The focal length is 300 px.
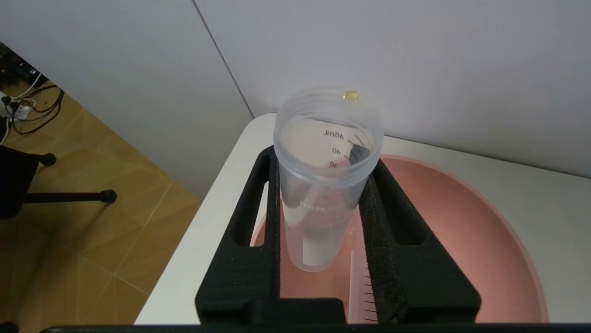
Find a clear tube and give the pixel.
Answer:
(323,194)

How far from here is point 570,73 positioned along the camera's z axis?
0.17 m

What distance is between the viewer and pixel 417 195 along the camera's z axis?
20.1 cm

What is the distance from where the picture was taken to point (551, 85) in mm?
175

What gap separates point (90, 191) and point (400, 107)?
1560 millimetres

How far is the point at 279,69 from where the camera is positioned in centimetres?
26.3

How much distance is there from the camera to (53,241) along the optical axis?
1.30 m

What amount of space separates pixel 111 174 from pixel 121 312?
0.65 metres

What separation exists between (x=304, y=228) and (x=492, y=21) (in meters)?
0.15

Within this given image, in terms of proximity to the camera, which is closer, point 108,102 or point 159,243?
point 108,102

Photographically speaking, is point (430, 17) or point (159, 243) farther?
point (159, 243)

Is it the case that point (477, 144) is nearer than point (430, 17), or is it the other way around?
point (430, 17)

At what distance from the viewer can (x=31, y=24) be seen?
36.7 cm

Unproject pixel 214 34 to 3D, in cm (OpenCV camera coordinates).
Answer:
(-6.8, -11.2, 25.6)

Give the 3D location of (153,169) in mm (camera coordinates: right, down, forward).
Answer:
(-637, 24, 1361)

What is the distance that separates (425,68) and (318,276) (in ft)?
0.55

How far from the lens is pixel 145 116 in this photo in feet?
1.63

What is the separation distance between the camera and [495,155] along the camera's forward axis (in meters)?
0.24
